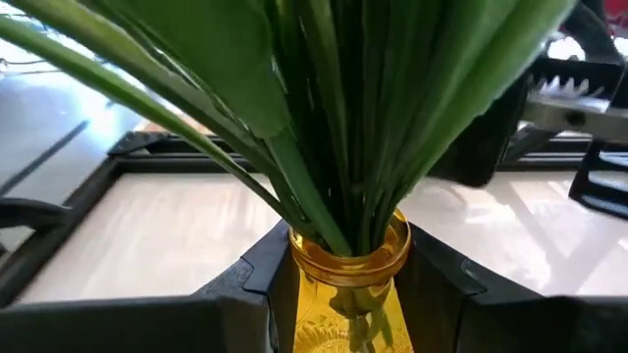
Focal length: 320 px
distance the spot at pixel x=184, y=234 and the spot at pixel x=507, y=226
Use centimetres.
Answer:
34.1 centimetres
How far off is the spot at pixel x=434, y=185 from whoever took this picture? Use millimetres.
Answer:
399 millimetres
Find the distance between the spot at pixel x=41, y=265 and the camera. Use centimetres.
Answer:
27.7 centimetres
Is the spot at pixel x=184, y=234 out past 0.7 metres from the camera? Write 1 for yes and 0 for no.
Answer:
0
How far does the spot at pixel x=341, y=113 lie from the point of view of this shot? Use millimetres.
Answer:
67 millimetres
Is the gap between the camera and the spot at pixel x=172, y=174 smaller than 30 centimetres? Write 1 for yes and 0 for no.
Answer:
0
